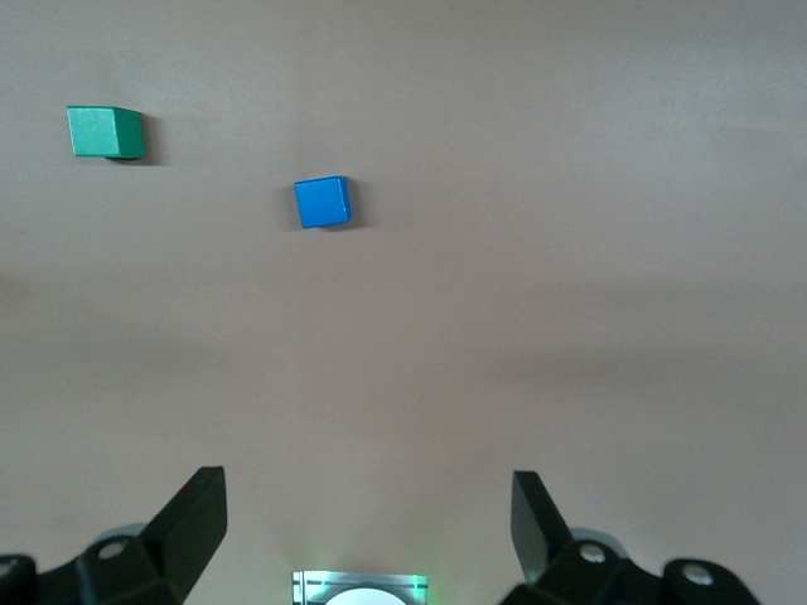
The arm's lateral step to align the jaws with the small solid blue cube at (x=323, y=198) is 7cm to the left.
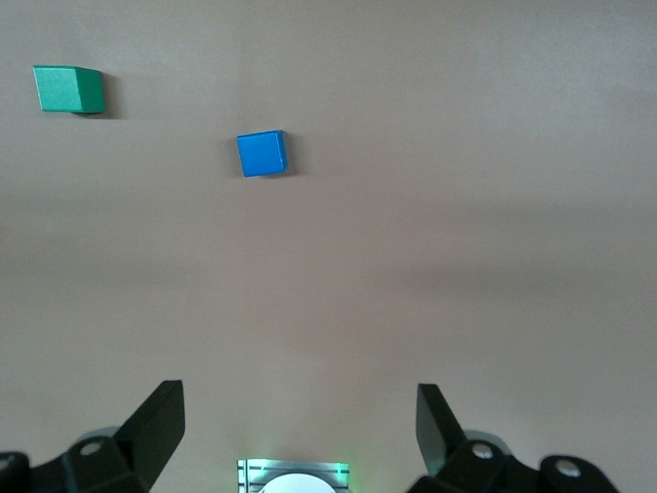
The arm's lateral step to align the jaws with the small solid blue cube at (x=263, y=156) is 7cm to the left.
